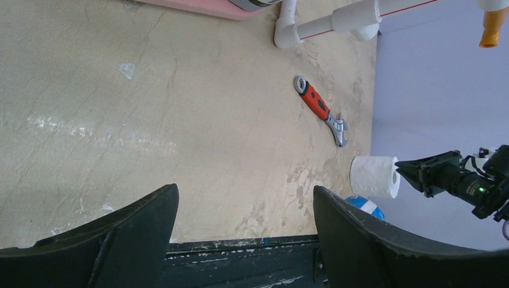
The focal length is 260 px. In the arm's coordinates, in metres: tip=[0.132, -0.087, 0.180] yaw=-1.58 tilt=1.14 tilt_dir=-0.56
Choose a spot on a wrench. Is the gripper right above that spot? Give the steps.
Wrench: at (308, 93)
Going straight down, the gripper lands at: (121, 173)
Offset right in the image ≈ 0.346 m
Offset up in the image ≈ 0.147 m
Image right, in the arm's axes = (cos(yaw), sin(yaw)) = (cos(-1.58), sin(-1.58)) = (-0.009, -1.000)
Image up, in the arm's axes = (-sin(yaw), cos(yaw)) = (1.000, -0.009)
Move = offset right * image right + offset up * image up = 0.346 * (-0.009, -1.000) + 0.147 * (1.000, -0.009) = (0.144, -0.347) m
New position = tip + move = (0.132, -0.087) + (0.144, -0.347) = (0.276, -0.434) m
Length of the move = sqrt(0.144^2 + (-0.347)^2) = 0.376 m
Lined up (within 0.02 m)? 0.376 >= 0.02, so no
